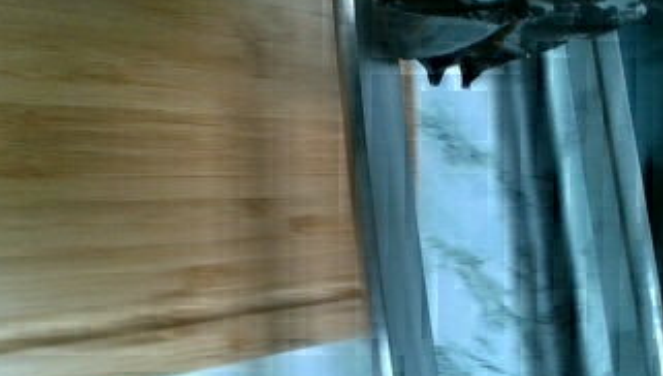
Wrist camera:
Distance, pixel (484, 240) to pixel (230, 149)? [mm] 150 mm.
Distance, pixel (133, 193) to pixel (15, 279)? [mm] 41 mm.
Please tell me the depth of pixel (15, 279) as seen from the camera. [mm] 177 mm.
closer to camera: pixel (199, 73) or pixel (593, 366)? Pixel (199, 73).
